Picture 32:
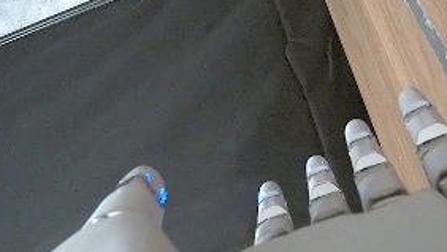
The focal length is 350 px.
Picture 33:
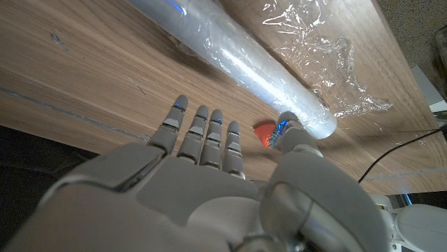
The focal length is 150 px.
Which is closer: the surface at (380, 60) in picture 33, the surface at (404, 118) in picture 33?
surface at (380, 60) in picture 33
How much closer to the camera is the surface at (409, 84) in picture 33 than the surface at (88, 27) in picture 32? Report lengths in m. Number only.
0.706
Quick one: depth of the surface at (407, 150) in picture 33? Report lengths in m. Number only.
0.343
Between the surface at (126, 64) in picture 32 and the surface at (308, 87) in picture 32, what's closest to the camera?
surface at (308, 87) in picture 32
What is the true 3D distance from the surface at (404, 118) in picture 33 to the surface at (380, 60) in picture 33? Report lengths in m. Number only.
0.149
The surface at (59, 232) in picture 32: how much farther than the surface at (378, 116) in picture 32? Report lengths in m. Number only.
0.157
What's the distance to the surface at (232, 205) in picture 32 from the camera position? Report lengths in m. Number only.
0.552
